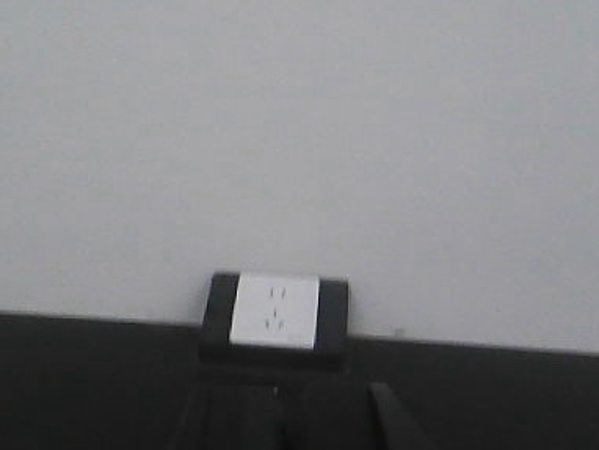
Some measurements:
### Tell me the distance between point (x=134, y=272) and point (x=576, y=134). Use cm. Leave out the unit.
47.7

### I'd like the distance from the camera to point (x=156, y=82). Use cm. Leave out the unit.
77.4

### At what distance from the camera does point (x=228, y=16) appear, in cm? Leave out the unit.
75.0

